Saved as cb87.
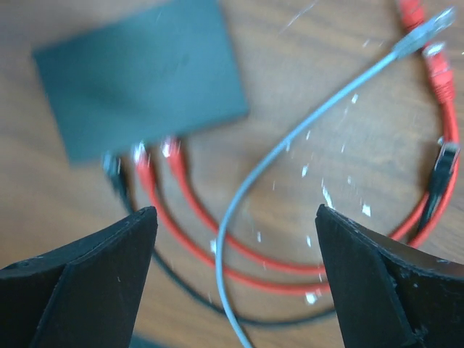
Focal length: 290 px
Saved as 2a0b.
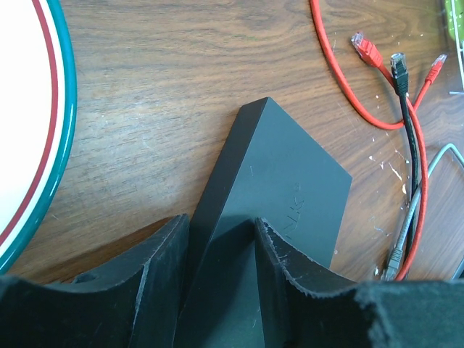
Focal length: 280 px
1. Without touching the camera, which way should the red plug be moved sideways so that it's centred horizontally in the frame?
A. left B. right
A
